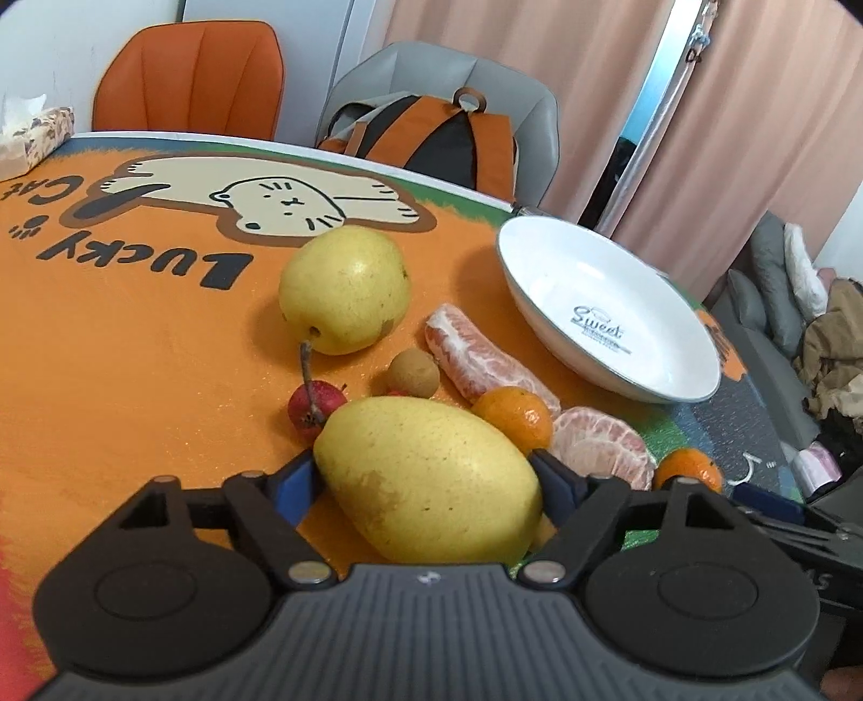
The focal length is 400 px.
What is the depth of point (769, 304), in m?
1.391
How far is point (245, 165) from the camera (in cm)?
34.2
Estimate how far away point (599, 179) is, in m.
1.459
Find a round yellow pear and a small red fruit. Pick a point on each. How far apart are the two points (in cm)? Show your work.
Round yellow pear: pixel (346, 286), depth ≈ 17.0 cm
Small red fruit: pixel (328, 395), depth ≈ 15.8 cm
Difference across the image ≈ 4.7 cm
Depth difference = 17.0 − 15.8 = 1.2 cm
Straight-line distance = √(difference across the image² + depth difference²) = √(4.7² + 1.2²) = 4.9 cm
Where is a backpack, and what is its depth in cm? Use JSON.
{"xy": [426, 135], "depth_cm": 61.0}
